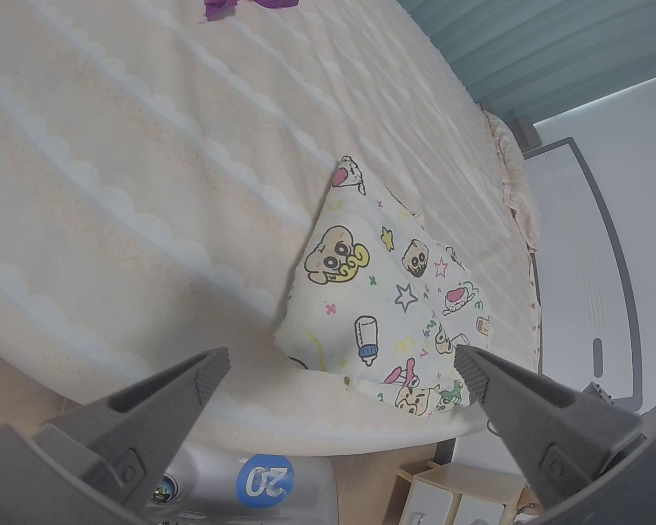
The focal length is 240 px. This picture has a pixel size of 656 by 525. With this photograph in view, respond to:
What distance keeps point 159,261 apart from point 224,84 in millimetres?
162

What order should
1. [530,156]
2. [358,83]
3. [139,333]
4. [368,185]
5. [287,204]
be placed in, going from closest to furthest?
[139,333]
[287,204]
[368,185]
[358,83]
[530,156]

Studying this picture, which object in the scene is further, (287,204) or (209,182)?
(287,204)

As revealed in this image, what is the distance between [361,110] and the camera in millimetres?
286

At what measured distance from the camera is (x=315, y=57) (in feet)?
0.821

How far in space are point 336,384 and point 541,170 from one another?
163.7cm

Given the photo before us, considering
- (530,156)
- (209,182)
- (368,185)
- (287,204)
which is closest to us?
(209,182)

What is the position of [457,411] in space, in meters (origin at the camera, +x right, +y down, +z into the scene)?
(0.196, 0.236, 0.317)

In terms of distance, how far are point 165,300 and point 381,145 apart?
299mm

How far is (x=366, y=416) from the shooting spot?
8.34 inches

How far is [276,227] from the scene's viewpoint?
18.6cm

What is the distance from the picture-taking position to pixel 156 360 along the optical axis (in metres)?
0.124

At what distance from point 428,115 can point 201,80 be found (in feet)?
1.536

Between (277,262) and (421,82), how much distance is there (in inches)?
23.36

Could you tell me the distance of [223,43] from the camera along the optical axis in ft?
0.564

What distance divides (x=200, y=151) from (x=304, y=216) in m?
0.098

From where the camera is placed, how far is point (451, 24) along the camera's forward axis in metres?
0.857

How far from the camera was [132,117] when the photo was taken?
0.123m

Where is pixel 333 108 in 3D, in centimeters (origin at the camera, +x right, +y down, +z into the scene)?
(0.6, -18.2, 25.2)

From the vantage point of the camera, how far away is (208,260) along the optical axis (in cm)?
15.0

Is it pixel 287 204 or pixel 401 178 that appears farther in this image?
pixel 401 178

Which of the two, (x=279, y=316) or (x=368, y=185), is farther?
(x=368, y=185)

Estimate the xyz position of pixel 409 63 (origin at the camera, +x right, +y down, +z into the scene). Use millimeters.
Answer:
(202, -490, 459)
